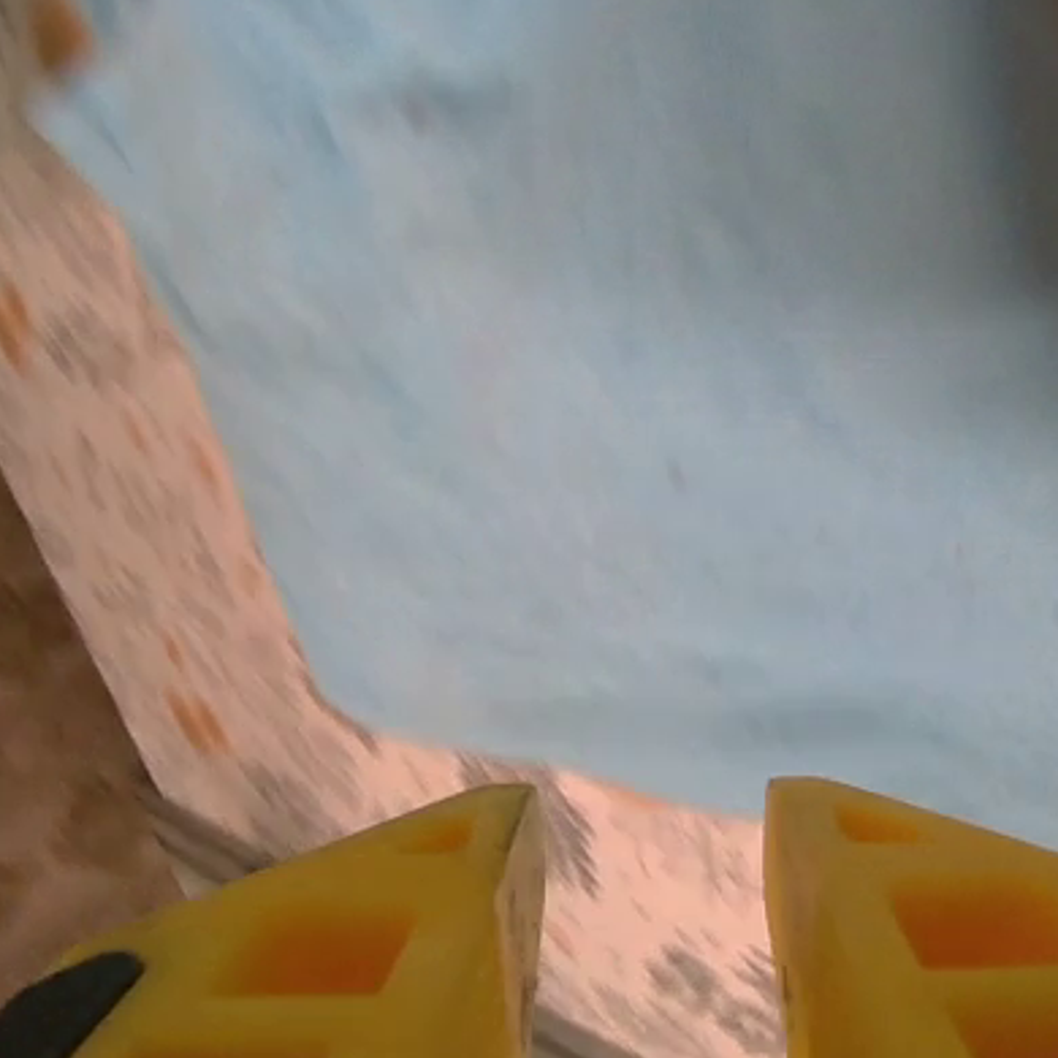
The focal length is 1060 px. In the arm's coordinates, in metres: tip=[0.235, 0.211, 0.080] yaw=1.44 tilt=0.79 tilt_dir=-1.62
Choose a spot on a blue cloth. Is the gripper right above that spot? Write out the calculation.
Blue cloth: at (600, 172)
Where the gripper would land: (1017, 520)
Gap right in the image ≈ -0.072 m
Gap up in the image ≈ 0.032 m
Image right, in the arm's axes = (cos(yaw), sin(yaw)) = (cos(1.44), sin(1.44)) = (0.130, 0.991)
Image up, in the arm's axes = (-sin(yaw), cos(yaw)) = (-0.991, 0.130)
Move = gap right · image right + gap up · image up = -0.072 · (0.130, 0.991) + 0.032 · (-0.991, 0.130) = (-0.041, -0.067) m
Goal = tip + move = (0.235, 0.211) + (-0.041, -0.067) = (0.194, 0.144) m
Distance to move = √((-0.041)² + (-0.067)²) = 0.079 m
Lined up (within 0.02 m)? 0.079 ≥ 0.02, so no
